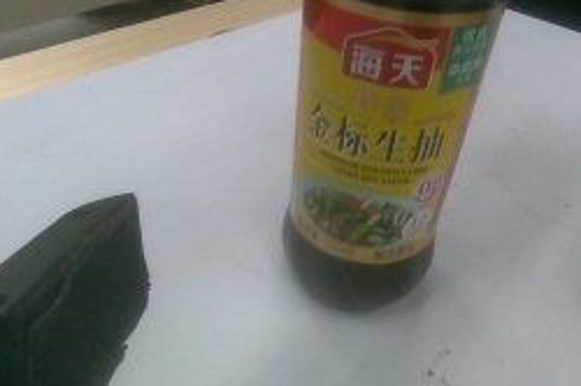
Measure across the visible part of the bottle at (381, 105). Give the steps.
Real size ≈ 5.5 cm
Opposite edges: (297, 101), (469, 110)
Size in the image = sqrt((469 - 297)^2 + (110 - 101)^2) = 172 px
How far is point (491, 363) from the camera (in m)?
0.203
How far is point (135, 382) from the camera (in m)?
0.183
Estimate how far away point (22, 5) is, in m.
1.356
